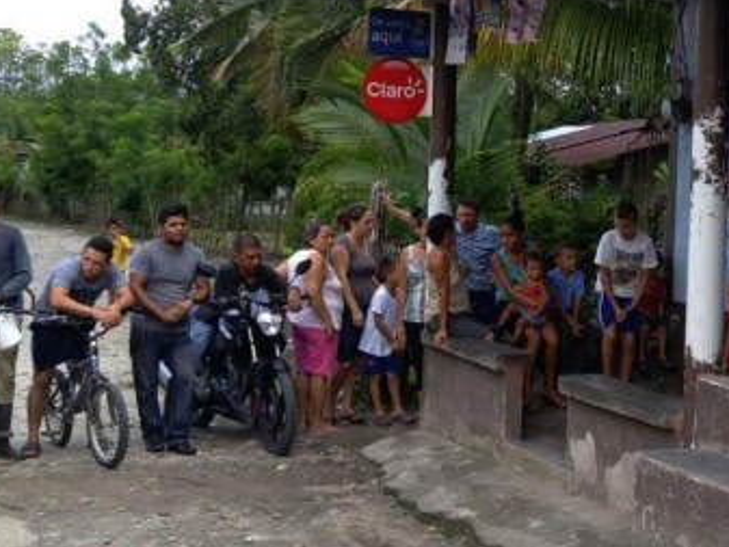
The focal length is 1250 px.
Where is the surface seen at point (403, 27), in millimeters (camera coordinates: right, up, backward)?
(279, 1763, -8901)

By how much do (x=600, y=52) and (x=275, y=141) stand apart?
15.9 metres

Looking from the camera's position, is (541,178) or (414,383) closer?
(414,383)

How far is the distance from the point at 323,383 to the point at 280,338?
0.68m

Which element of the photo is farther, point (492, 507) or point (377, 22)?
point (377, 22)

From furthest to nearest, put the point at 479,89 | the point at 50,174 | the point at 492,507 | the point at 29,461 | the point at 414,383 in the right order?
the point at 50,174 → the point at 479,89 → the point at 414,383 → the point at 29,461 → the point at 492,507

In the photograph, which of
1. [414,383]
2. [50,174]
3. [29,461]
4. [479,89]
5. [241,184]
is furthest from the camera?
[50,174]

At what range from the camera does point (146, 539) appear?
21.3 ft

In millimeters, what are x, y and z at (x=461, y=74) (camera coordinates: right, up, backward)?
(994, 2033, -12741)

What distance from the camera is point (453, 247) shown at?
28.3 ft

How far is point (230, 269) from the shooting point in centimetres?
866

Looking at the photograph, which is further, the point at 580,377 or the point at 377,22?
the point at 377,22

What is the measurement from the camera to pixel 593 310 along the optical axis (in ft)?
34.3

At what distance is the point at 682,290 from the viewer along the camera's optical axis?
972cm

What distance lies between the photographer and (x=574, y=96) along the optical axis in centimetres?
2310

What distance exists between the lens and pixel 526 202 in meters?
11.9

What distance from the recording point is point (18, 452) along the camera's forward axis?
8.12 metres

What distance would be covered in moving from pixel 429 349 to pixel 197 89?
2209cm

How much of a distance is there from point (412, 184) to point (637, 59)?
240 centimetres

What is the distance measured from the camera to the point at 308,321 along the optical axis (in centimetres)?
890

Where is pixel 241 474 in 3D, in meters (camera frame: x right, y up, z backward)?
(-0.77, -1.26, -7.90)

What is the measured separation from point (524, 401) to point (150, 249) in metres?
2.65

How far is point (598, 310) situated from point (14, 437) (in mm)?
4458
